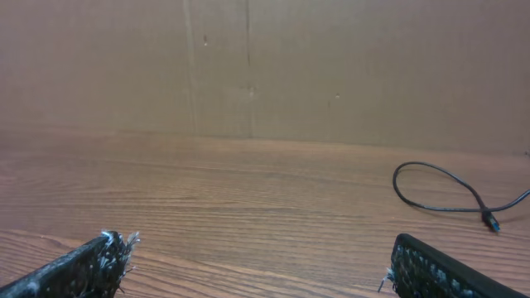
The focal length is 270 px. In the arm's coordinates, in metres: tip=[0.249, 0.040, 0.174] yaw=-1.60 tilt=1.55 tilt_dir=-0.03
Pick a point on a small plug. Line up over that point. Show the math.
Small plug: at (489, 218)
Spot straight below the gripper: below the image
Offset right in the image ≈ 0.300 m
Offset up in the image ≈ 0.215 m
Image right, in the arm's axes = (cos(yaw), sin(yaw)) = (cos(-1.60), sin(-1.60)) = (-0.029, -1.000)
Image up, in the arm's axes = (-sin(yaw), cos(yaw)) = (1.000, -0.029)
Move = offset right × image right + offset up × image up = 0.300 × (-0.029, -1.000) + 0.215 × (1.000, -0.029) = (0.206, -0.306) m
New position = tip + move = (0.249, 0.040) + (0.206, -0.306) = (0.455, -0.266) m
Distance to move = √(0.206² + (-0.306)²) = 0.369 m
Lined up before the move (within 0.02 m)? 0.369 ≥ 0.02, so no
